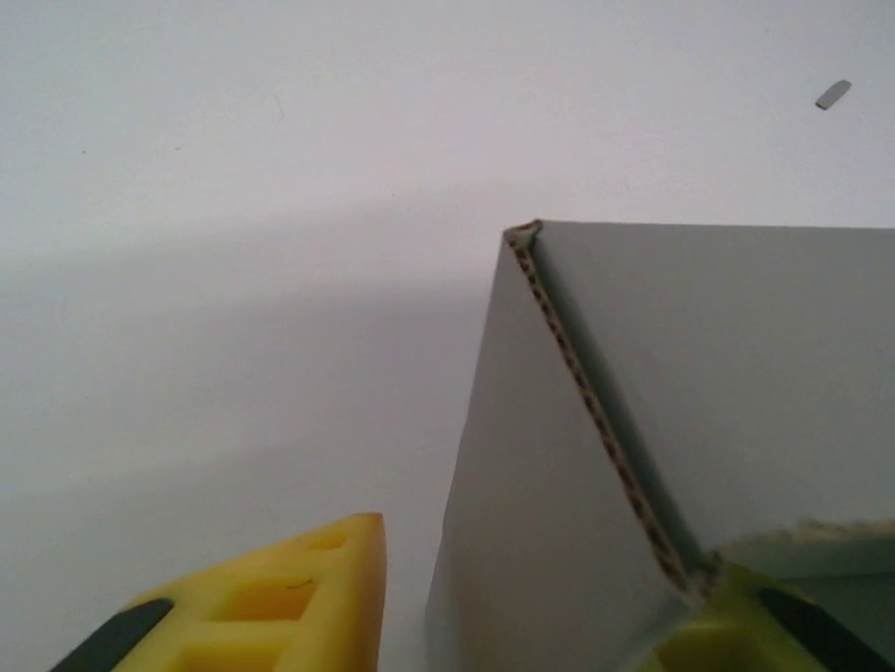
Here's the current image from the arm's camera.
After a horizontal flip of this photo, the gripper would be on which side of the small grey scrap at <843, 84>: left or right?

right

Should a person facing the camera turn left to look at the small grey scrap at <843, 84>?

yes

